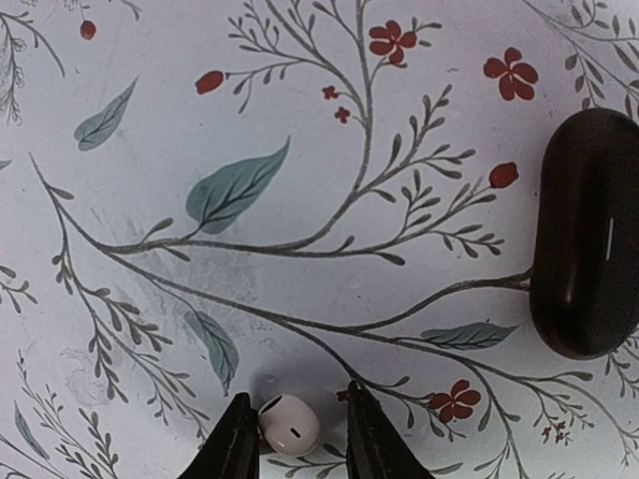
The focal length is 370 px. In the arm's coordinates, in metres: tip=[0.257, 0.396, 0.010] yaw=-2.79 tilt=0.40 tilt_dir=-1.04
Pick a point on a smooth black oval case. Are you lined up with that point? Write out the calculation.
Smooth black oval case: at (585, 272)
Spot straight below the gripper: (301, 406)
Error right in the picture ≈ 0.070 m
Error up in the picture ≈ 0.039 m
Picture right, in the arm's axes = (cos(yaw), sin(yaw)) = (cos(-2.79), sin(-2.79)) = (-0.939, -0.344)
Picture up, in the arm's axes = (-sin(yaw), cos(yaw)) = (0.344, -0.939)
Move = error right × picture right + error up × picture up = 0.070 × (-0.939, -0.344) + 0.039 × (0.344, -0.939) = (-0.052, -0.061) m
New position = tip + move = (0.257, 0.396) + (-0.052, -0.061) = (0.205, 0.335) m
Distance to move = √((-0.052)² + (-0.061)²) = 0.080 m
Lined up (within 0.02 m)? 0.080 ≥ 0.02, so no
